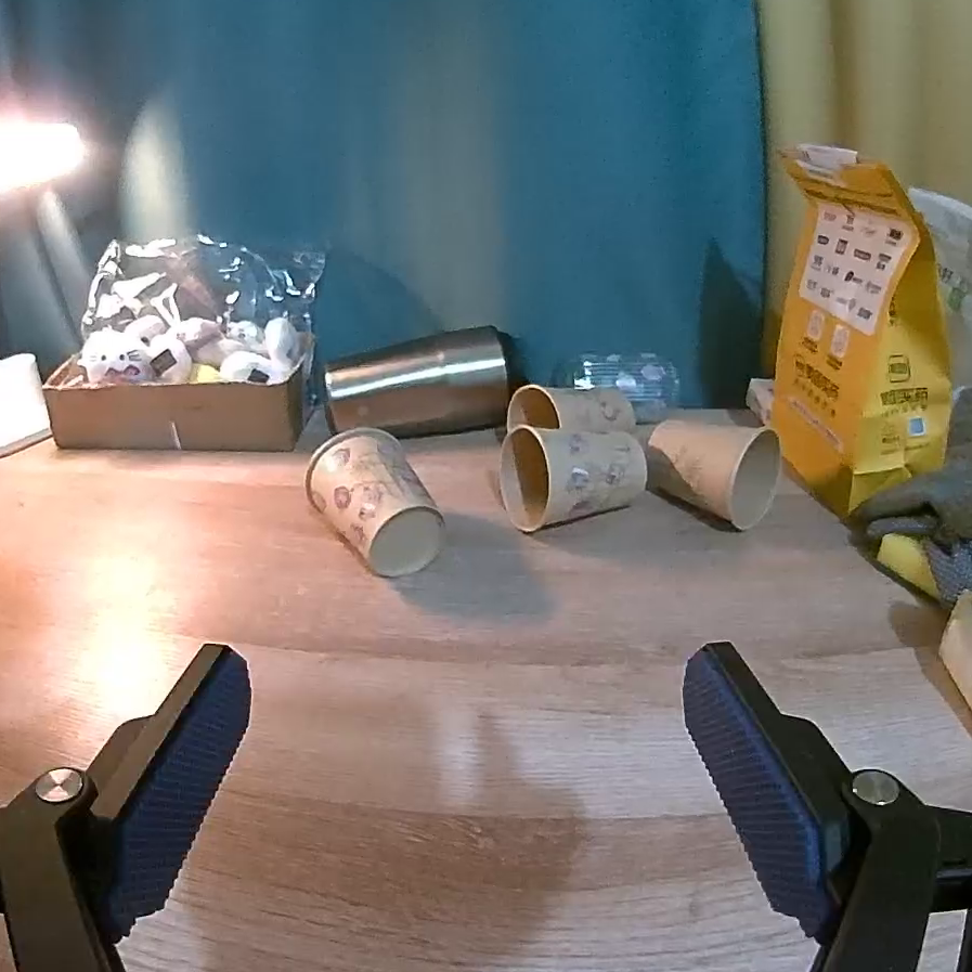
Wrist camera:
Query: If the camera pans left, will the yellow bag near (864, 367) drift toward the middle of the frame?
Result: No
Query: Which side edge, left or right, could the yellow bag near (864, 367) reach with the shorter sideways trip?
Result: Right
